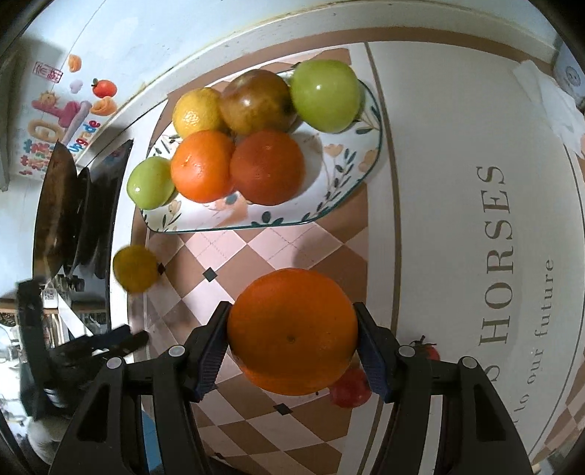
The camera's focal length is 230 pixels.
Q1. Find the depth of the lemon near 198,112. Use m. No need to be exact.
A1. 0.17 meters.

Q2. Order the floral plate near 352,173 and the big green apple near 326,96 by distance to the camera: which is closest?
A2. The big green apple.

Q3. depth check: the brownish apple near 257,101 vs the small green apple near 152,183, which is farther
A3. The small green apple.

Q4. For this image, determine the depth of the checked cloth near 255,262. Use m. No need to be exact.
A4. 0.19 meters.

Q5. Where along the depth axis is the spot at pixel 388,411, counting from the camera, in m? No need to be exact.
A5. 0.13 meters.

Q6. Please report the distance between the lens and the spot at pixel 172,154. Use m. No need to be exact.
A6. 0.25 meters.

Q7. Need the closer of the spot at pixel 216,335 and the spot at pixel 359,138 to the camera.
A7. The spot at pixel 216,335.

